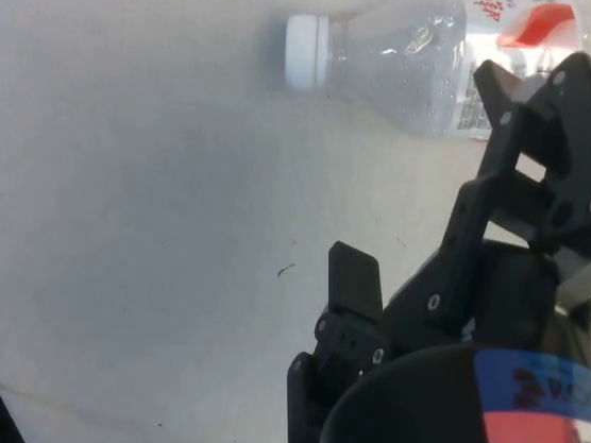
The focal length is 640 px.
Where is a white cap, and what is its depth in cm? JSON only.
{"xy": [308, 30], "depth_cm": 27.9}
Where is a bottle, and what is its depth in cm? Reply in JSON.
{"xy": [405, 56], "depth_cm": 27.1}
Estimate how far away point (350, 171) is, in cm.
37.3
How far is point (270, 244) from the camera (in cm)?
41.1
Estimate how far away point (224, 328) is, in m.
0.465
